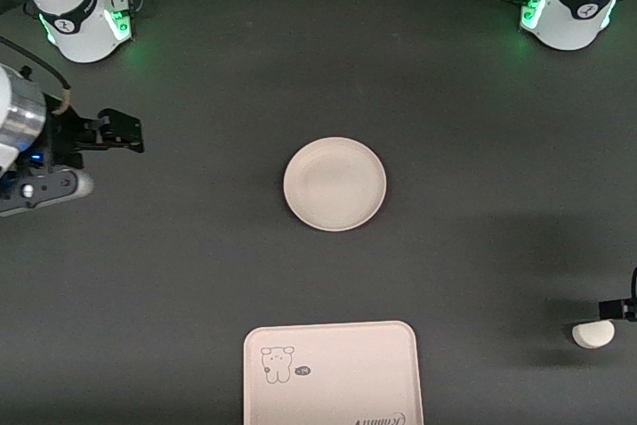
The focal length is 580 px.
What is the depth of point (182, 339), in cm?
104.9
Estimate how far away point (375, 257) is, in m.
1.086
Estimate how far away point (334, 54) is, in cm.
123.9
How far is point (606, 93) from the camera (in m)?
1.186
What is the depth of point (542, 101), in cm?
118.3
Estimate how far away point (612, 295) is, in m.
1.041
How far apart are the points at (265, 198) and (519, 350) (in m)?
0.544
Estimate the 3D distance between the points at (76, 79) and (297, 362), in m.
0.773
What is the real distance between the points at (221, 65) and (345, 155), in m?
0.345
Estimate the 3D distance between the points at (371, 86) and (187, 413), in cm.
73.2
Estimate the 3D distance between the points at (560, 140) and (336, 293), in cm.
54.4
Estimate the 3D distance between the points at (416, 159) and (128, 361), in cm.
66.4
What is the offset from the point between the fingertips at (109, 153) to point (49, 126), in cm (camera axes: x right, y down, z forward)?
-0.5, -0.8, -16.3
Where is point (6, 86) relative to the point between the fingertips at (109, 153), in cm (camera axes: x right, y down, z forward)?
-1.3, -3.2, -23.1
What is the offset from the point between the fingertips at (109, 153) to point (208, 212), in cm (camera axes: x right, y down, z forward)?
6.1, 6.8, 37.7
